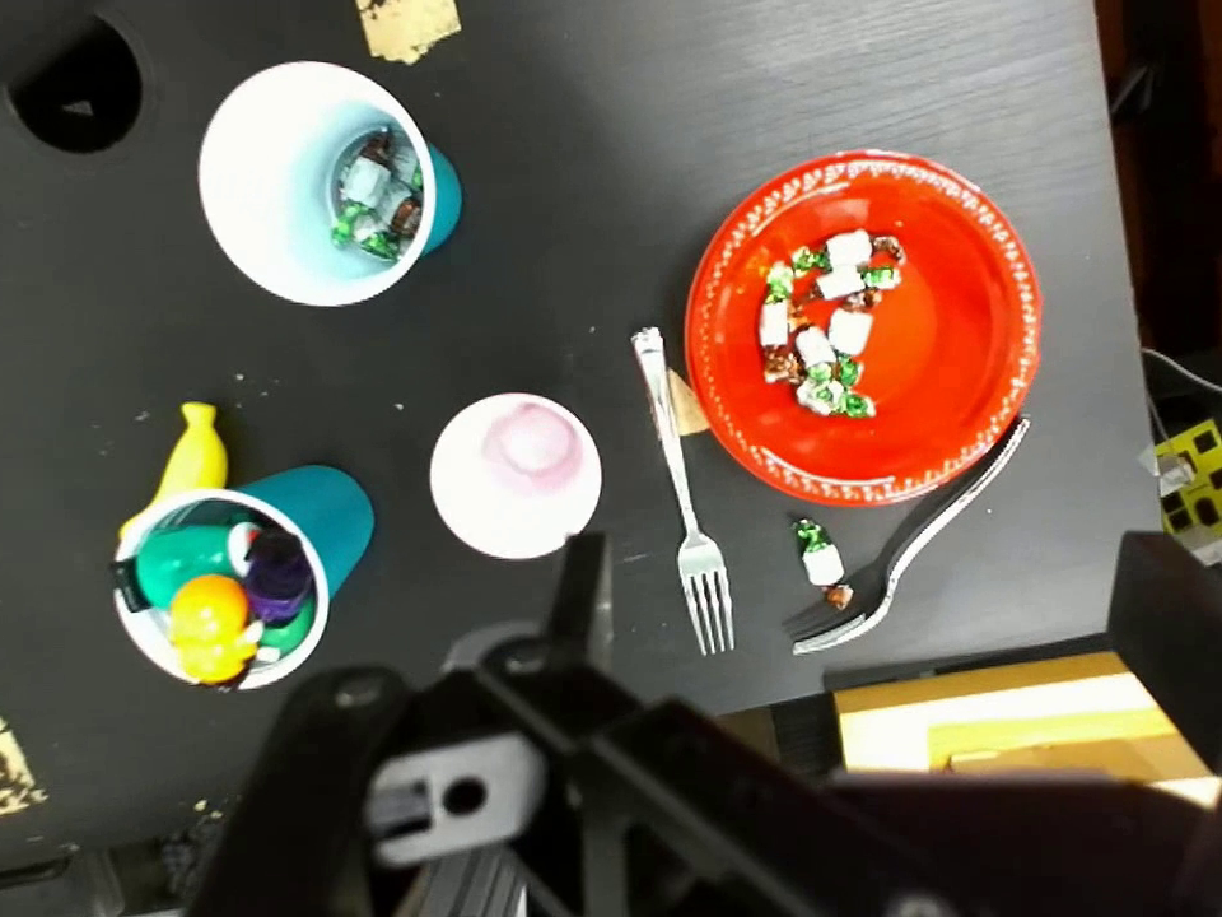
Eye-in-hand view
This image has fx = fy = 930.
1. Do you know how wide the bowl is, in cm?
The bowl is approximately 17.7cm in width.
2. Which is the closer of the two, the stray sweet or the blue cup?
Between the stray sweet and the blue cup, the one closer to the camera is the blue cup.
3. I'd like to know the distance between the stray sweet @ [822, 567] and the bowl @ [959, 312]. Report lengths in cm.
As the crow flies, the stray sweet to the bowl is 16.3cm.
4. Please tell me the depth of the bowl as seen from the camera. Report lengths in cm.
Measured from the camera, the bowl is 49.7cm away.
